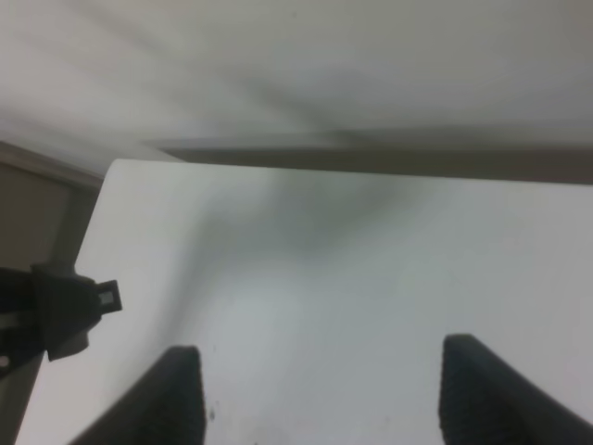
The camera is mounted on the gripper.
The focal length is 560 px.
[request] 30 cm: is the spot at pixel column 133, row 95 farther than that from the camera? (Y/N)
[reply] Y
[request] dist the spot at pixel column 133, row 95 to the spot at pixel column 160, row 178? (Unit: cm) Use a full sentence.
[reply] The 3D distance between the spot at pixel column 133, row 95 and the spot at pixel column 160, row 178 comes to 18.4 cm.
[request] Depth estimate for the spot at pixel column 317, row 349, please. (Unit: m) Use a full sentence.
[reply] The range from the camera to the spot at pixel column 317, row 349 is 0.367 m.
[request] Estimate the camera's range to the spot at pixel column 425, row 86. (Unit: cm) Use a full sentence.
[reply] From the lens, the spot at pixel column 425, row 86 is about 30.8 cm away.
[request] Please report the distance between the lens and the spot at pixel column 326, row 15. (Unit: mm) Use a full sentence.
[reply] Looking through the camera, the spot at pixel column 326, row 15 is about 262 mm away.
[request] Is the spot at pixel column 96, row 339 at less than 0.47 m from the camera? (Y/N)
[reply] N
